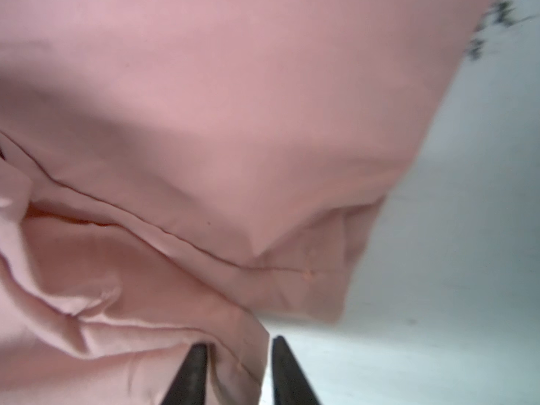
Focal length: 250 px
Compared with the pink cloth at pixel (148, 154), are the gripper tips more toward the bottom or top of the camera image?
Bottom

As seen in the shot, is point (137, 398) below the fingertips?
Yes

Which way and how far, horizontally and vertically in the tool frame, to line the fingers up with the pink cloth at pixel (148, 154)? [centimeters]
Left: 4.4 centimeters, then up: 5.3 centimeters

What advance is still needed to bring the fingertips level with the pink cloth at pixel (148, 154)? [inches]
2.5 inches

